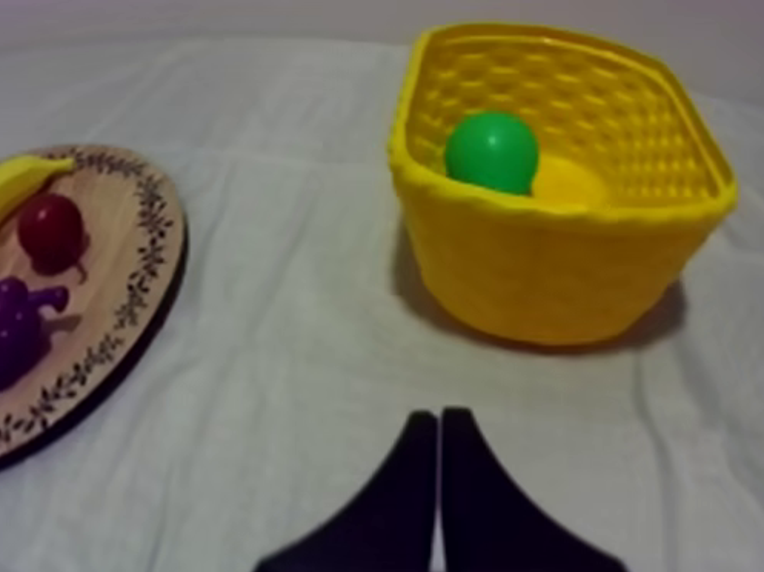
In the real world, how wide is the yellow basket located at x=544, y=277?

roughly 16.4 centimeters

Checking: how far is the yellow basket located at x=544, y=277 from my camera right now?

The depth is 28.7 centimeters.

